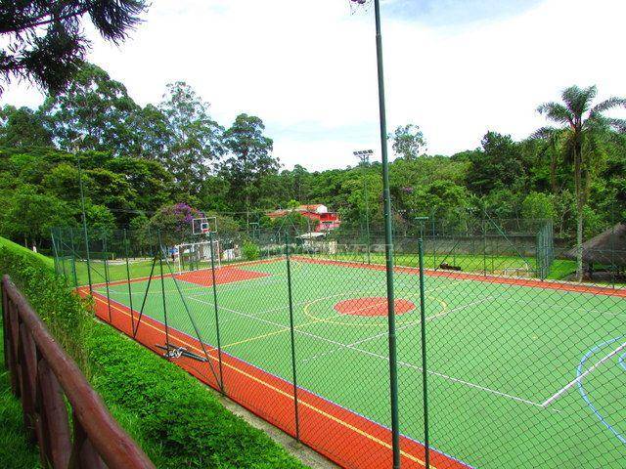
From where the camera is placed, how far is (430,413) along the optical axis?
6633 millimetres

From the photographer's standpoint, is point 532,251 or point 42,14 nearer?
point 42,14

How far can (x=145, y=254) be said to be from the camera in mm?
28203

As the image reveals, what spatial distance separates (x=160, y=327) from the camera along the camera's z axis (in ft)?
40.9

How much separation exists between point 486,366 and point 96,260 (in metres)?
21.2

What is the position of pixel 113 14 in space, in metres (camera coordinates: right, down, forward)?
(-2.08, -2.31, 4.26)

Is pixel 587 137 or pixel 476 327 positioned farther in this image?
pixel 587 137

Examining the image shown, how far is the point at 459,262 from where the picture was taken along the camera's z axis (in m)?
20.7

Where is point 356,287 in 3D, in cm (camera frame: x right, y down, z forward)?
(181, 221, 1689)

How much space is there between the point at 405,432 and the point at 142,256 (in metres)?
29.0

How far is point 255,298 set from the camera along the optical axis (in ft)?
53.1

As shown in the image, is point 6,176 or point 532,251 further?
point 6,176

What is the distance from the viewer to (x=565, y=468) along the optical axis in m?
5.04

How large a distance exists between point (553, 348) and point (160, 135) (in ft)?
153

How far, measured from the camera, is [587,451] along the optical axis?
17.6ft

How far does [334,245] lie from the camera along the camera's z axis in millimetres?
24891

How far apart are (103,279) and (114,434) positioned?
76.9ft

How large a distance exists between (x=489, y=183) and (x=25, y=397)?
46.8m

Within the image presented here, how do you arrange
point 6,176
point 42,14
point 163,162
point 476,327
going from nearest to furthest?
point 42,14 → point 476,327 → point 6,176 → point 163,162

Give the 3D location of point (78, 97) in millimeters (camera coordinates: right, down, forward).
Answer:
(-26447, -15515, 45906)

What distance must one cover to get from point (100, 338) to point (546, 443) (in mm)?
6990

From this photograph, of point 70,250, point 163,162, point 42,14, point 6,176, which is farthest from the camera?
point 163,162

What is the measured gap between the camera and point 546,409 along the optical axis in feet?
21.6
